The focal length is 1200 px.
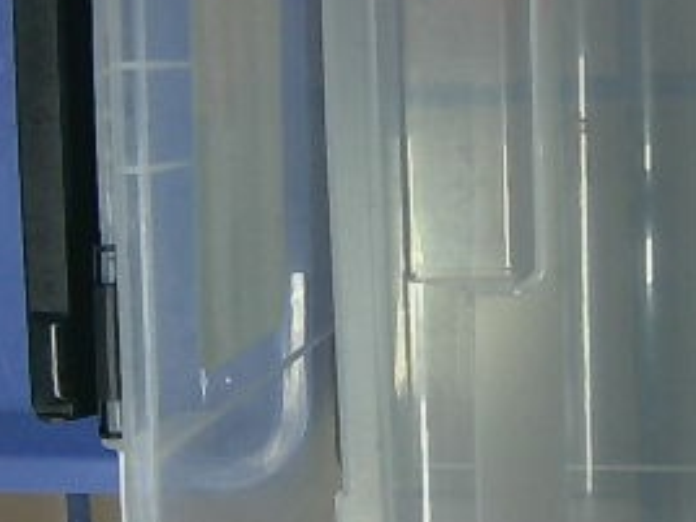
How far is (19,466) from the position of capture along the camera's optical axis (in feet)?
1.67

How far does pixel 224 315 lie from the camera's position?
38.0 cm

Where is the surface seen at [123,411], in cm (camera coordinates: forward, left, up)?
(34.0, 5.9, -4.0)

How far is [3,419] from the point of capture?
0.53 meters

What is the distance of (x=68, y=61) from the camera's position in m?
0.34

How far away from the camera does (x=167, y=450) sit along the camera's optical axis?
0.35 metres

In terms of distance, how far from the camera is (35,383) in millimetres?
367

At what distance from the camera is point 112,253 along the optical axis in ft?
1.10

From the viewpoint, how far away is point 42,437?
517 millimetres

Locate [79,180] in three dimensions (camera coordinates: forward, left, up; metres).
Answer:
(0.350, 0.074, 0.023)

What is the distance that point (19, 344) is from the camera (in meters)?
0.52

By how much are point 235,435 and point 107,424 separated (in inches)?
2.15

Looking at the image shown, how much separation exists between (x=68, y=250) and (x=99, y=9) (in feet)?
0.23

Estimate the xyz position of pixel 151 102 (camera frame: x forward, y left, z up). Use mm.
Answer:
(329, 52, 42)
